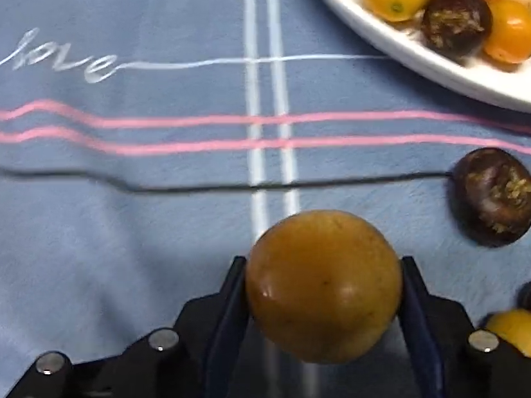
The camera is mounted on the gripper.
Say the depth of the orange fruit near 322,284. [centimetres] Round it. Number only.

10

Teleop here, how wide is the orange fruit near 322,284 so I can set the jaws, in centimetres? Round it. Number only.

4

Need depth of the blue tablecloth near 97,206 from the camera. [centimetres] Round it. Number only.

14

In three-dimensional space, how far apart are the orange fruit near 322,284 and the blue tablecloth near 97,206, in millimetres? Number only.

104

